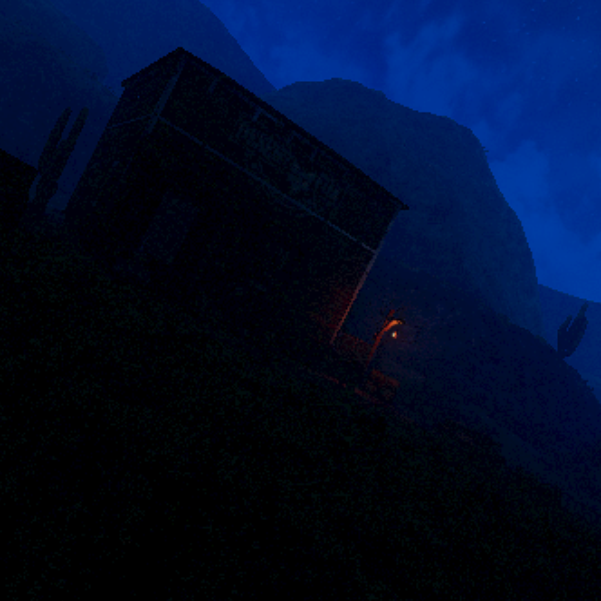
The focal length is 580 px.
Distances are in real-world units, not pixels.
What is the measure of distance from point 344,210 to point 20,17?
46522 millimetres

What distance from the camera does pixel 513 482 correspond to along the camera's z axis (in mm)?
16462

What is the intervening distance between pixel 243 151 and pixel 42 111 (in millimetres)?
30166

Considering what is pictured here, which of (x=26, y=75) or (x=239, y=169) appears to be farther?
(x=26, y=75)

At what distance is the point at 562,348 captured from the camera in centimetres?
4296

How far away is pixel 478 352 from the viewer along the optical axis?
37.5m

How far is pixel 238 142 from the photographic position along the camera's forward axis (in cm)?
1935

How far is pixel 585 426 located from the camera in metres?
39.4

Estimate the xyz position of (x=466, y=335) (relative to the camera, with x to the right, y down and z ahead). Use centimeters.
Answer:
(1021, 220, 3796)

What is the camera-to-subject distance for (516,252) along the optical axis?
6350cm

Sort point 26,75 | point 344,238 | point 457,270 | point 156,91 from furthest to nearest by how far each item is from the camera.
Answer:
point 457,270 → point 26,75 → point 344,238 → point 156,91

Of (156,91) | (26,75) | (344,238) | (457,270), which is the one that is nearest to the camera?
(156,91)

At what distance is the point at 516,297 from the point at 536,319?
5.55 meters

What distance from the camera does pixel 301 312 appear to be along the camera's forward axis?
72.2 ft

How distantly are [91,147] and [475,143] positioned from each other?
4670cm

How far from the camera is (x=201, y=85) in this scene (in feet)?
60.2

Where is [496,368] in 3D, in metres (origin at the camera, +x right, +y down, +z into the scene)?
(11.73, 4.11, 36.87)

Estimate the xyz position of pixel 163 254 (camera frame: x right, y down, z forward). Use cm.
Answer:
(-629, -212, 2578)

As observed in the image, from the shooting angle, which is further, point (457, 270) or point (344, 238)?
point (457, 270)

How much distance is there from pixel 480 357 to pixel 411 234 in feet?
56.4

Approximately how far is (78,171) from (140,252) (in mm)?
31177

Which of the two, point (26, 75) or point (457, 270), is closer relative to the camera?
point (26, 75)

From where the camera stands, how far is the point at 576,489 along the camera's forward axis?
27905 mm
